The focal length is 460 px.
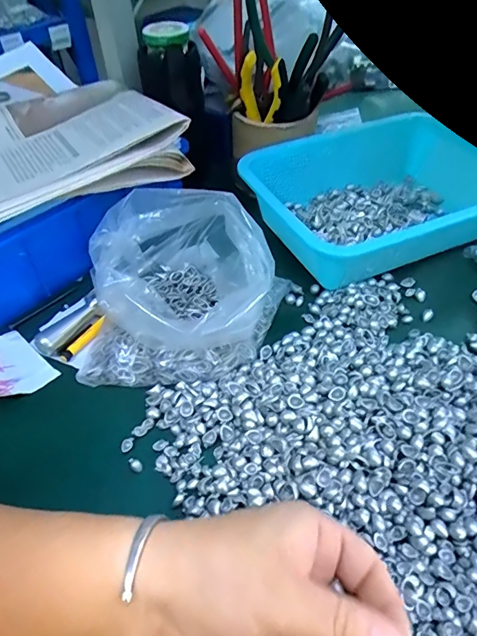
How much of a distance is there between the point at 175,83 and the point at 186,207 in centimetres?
14.5

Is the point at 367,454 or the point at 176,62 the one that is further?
the point at 176,62

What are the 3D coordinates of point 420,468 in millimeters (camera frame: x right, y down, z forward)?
(120, 99, 303)

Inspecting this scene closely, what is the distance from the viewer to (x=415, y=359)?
367mm

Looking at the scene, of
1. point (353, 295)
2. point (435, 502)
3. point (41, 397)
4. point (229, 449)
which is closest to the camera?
point (435, 502)

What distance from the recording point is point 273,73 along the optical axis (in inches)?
17.01

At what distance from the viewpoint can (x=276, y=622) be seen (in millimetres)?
179

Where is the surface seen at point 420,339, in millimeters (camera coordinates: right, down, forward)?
(153, 18, 387)

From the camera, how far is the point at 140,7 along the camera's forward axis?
1.390 meters

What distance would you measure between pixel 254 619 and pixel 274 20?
1.962ft

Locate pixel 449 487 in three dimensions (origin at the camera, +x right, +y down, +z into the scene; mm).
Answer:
(137, 110, 297)

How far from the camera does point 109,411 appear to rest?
0.352 m

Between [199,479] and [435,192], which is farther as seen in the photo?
[435,192]

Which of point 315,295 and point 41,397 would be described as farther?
point 315,295

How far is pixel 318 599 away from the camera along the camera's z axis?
182 mm

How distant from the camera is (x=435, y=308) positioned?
0.423 metres

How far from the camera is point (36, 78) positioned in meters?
0.473

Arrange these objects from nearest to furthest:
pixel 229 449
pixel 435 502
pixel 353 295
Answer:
pixel 435 502 < pixel 229 449 < pixel 353 295

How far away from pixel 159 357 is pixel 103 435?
7.3 centimetres

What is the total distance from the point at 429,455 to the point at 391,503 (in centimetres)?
4.4

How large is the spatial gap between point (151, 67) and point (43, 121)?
12.5 cm

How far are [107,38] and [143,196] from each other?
215 millimetres

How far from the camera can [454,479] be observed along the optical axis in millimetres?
300
